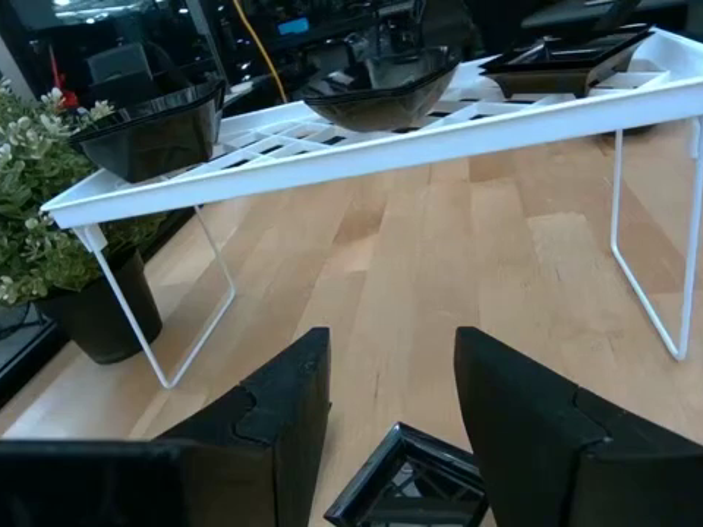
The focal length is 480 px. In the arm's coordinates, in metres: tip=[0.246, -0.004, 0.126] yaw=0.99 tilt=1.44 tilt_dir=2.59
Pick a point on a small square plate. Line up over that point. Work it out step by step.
Small square plate: at (410, 476)
Going straight down, the gripper lands: below the picture
Gap right in the picture ≈ -0.010 m
Gap up in the picture ≈ 0.071 m
Picture right, in the arm's axes = (cos(yaw), sin(yaw)) = (cos(0.99), sin(0.99)) = (0.549, 0.836)
Picture up, in the arm's axes = (-sin(yaw), cos(yaw)) = (-0.836, 0.549)
Move = gap right * picture right + gap up * picture up = -0.010 * (0.549, 0.836) + 0.071 * (-0.836, 0.549) = (-0.065, 0.031) m
New position = tip + move = (0.246, -0.004) + (-0.065, 0.031) = (0.181, 0.027) m
Length of the move = sqrt((-0.065)^2 + 0.031^2) = 0.072 m
Lined up to begin with (within 0.02 m)? 0.072 >= 0.02, so no
